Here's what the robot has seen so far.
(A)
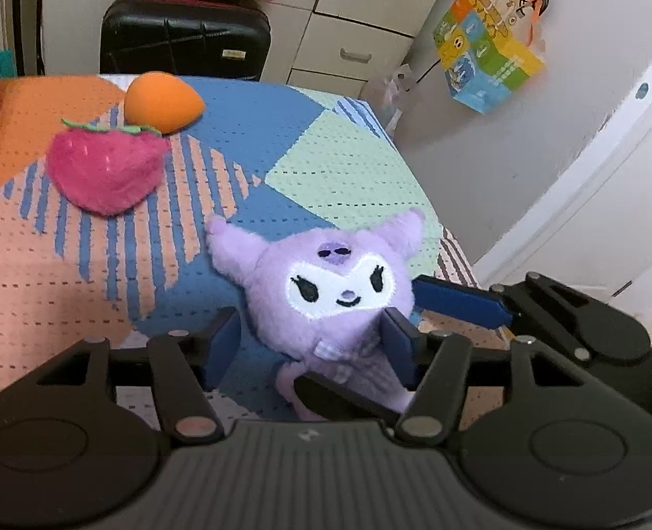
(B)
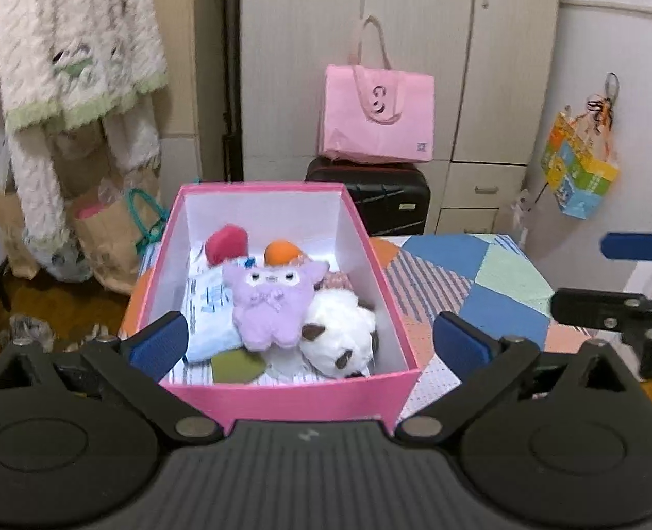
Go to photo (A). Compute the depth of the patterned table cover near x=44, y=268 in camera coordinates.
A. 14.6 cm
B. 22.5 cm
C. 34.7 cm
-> A
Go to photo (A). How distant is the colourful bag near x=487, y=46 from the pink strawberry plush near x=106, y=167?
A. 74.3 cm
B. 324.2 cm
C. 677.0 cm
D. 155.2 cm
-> A
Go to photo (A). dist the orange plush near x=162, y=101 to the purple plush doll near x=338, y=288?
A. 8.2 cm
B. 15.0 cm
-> B
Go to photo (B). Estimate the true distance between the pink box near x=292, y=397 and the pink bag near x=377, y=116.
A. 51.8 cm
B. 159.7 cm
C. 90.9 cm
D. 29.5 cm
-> C
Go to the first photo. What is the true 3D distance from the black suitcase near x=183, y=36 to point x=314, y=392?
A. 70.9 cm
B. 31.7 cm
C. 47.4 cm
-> A
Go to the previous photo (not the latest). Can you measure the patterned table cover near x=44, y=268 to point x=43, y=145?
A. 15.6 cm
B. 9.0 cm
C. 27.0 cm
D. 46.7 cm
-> B
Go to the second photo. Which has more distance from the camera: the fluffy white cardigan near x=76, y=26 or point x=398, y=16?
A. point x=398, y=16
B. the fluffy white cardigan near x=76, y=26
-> A
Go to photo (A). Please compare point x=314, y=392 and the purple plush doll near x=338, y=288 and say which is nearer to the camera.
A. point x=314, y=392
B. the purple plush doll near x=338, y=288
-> A
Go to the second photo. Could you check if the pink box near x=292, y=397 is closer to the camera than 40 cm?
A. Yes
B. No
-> A
